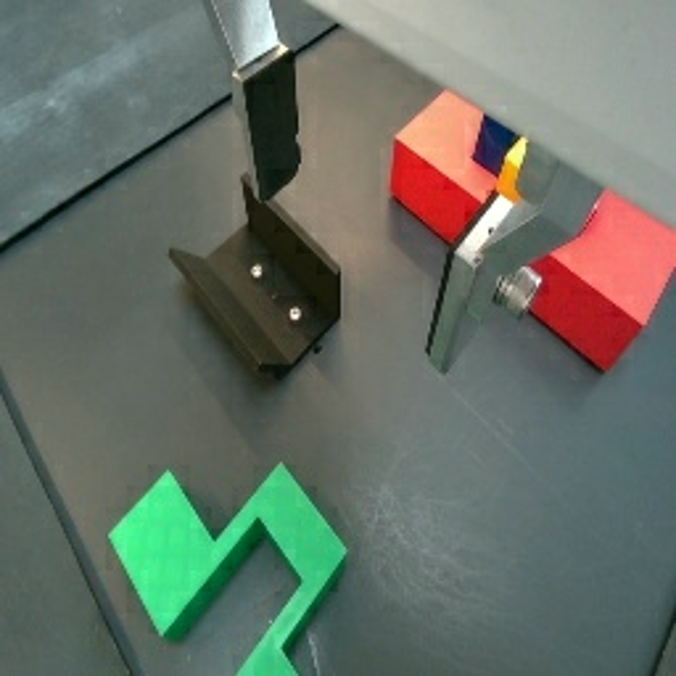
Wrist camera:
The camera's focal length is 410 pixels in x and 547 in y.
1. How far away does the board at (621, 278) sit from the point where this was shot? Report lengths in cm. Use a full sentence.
The z-distance from the camera to the board at (621, 278) is 30.6 cm.
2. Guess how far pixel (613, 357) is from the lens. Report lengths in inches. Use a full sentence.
Looking through the camera, pixel (613, 357) is about 12.5 in away.
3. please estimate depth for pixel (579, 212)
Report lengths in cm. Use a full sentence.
Relative to the camera, pixel (579, 212) sits at a depth of 8.8 cm.
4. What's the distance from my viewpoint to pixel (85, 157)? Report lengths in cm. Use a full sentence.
Pixel (85, 157) sits 41.8 cm from the camera.
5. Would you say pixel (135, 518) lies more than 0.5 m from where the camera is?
No
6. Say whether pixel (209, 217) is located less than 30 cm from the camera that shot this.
No
